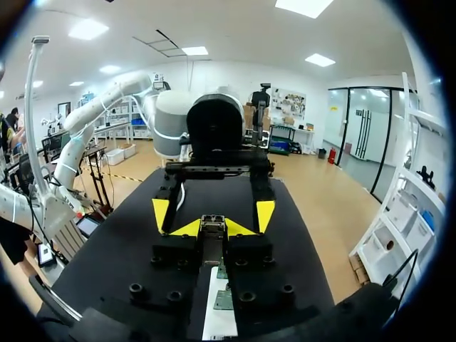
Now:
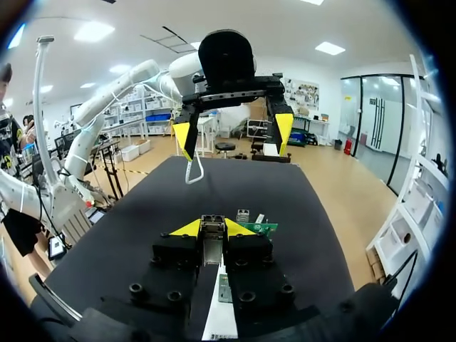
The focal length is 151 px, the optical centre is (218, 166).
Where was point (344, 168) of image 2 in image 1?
[327, 177]
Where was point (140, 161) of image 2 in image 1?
[124, 165]
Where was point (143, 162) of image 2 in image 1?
[128, 167]
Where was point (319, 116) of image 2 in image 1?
[304, 125]
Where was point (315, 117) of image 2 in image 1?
[301, 126]
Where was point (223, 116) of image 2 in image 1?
hidden
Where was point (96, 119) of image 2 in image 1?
[85, 129]
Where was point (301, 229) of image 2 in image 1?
[283, 241]
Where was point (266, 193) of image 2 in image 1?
[251, 208]
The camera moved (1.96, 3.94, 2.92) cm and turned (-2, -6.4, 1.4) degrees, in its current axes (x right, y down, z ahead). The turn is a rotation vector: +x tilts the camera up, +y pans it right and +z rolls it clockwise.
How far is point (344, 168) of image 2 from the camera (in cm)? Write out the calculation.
In image 1: (327, 177)
Lens distortion: too large to triangulate
Depth by eye: about 224.7 cm
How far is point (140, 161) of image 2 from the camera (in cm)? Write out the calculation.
In image 1: (124, 165)
Lens distortion: too large to triangulate
Depth by eye: about 269.3 cm
